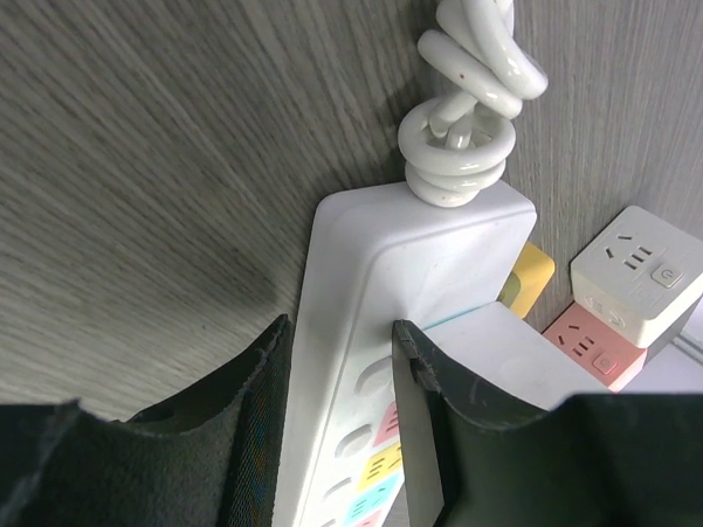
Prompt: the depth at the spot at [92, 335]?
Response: The depth is 12.1 cm.

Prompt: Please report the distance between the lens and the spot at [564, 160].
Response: That's 21.3 cm.

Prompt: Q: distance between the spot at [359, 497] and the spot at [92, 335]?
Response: Straight line: 17.6 cm.

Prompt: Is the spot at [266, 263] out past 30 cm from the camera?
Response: nope

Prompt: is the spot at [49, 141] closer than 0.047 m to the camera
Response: nope

